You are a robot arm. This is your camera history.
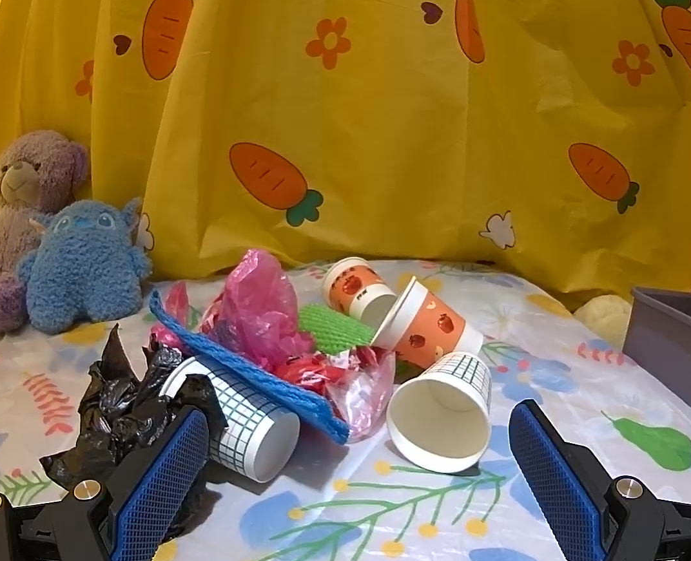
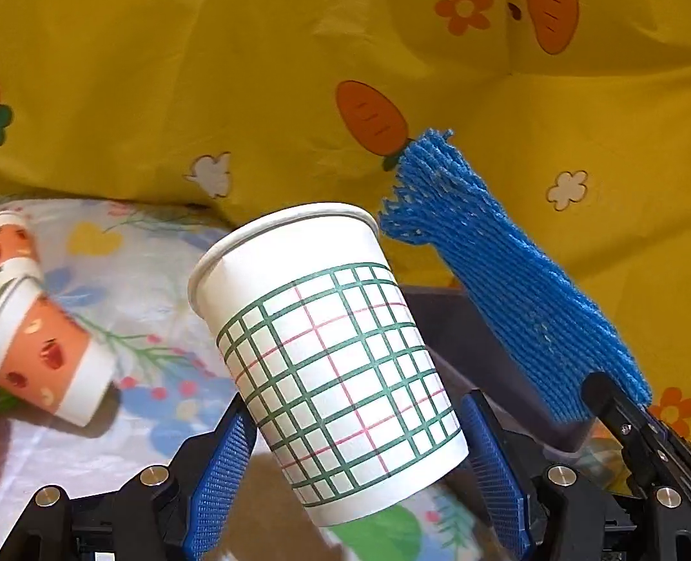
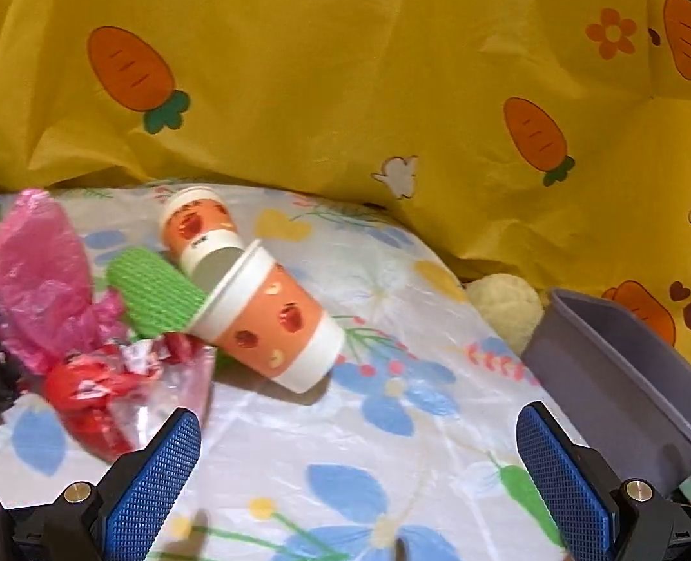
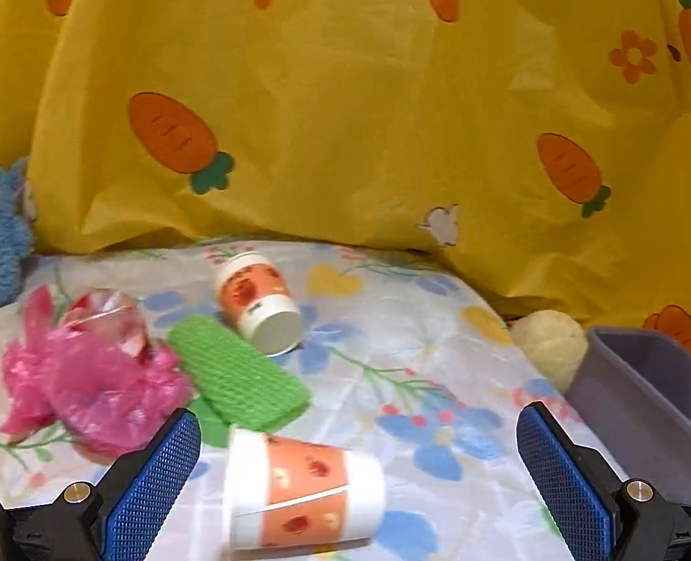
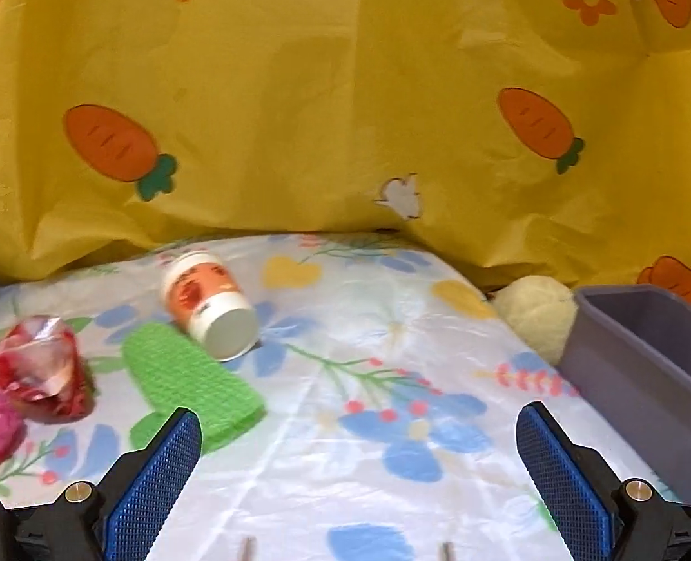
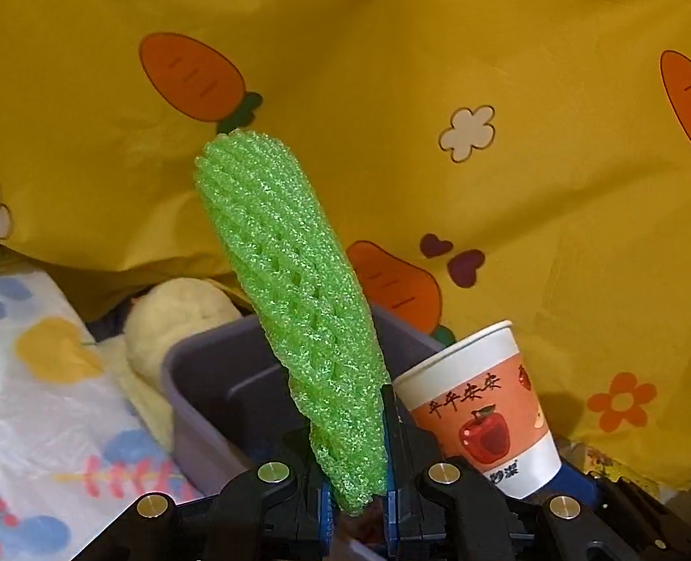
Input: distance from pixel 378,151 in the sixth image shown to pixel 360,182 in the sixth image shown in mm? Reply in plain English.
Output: About 44 mm.
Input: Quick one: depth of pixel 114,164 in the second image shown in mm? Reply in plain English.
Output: Close to 366 mm.
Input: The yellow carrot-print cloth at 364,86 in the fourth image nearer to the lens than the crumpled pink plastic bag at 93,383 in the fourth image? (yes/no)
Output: no
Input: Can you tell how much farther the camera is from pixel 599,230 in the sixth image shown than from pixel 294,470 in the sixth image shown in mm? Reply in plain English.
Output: It's 263 mm deeper.
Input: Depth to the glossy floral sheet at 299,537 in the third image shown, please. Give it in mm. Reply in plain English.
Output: The camera is 166 mm from the glossy floral sheet at 299,537 in the third image shown.
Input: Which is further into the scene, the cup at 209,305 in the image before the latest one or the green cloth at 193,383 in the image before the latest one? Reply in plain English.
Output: The cup is the more distant one.
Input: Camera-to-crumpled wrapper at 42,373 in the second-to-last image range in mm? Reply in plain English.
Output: Depth: 214 mm.
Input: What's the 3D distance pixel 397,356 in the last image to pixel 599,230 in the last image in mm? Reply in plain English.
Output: Close to 246 mm.
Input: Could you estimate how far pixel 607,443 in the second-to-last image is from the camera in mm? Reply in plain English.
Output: Somewhere near 233 mm.
